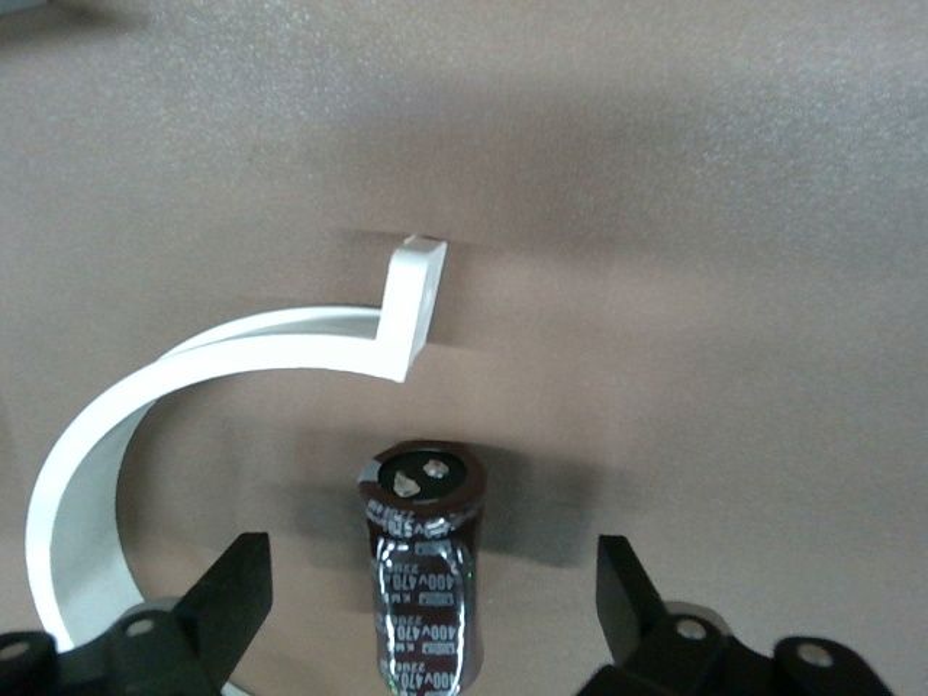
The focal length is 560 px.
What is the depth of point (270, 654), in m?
0.181
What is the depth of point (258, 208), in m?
0.125
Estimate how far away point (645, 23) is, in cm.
10.6
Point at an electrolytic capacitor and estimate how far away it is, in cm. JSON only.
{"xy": [424, 567], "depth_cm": 12.6}
